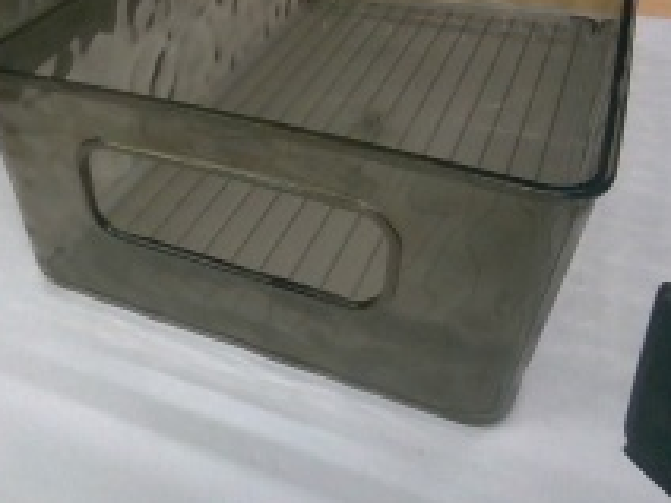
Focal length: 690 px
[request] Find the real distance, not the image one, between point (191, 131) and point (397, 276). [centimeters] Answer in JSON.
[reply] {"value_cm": 5.7}
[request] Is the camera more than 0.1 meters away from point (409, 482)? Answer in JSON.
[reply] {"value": true}
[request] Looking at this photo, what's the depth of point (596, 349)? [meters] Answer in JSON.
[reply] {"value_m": 0.206}
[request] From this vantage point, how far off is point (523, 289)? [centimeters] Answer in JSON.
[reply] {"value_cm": 15.2}
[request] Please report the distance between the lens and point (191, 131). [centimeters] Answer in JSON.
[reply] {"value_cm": 15.2}
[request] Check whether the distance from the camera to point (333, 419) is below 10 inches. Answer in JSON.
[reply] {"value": true}
